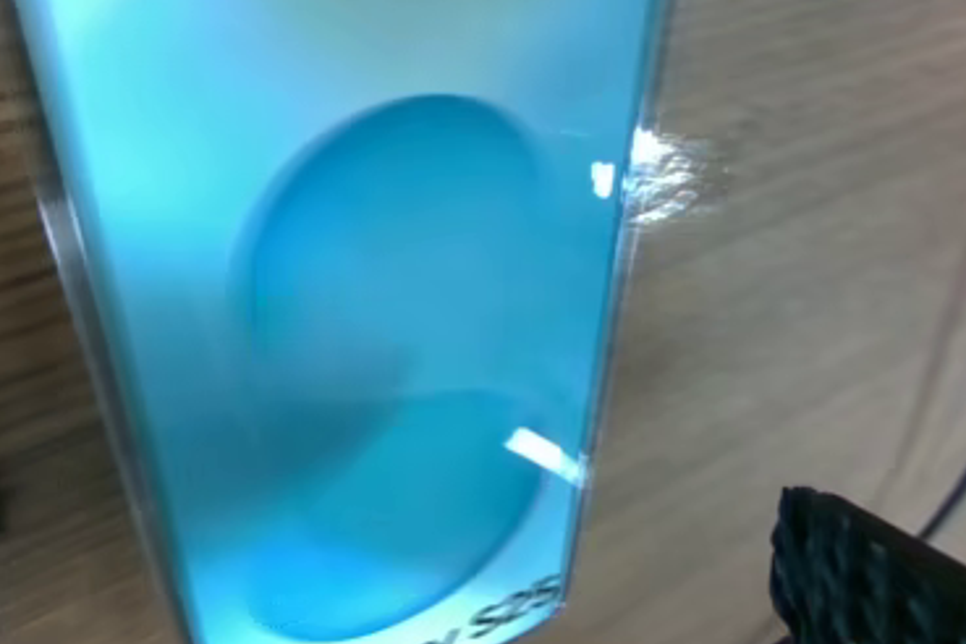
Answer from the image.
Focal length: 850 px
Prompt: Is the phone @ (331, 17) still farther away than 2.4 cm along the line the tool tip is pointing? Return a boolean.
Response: False

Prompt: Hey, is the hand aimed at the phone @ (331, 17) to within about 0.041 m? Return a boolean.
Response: False

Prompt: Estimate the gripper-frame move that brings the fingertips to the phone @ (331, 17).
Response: Left 0.5 cm, then up 5.5 cm, then forward 1.2 cm

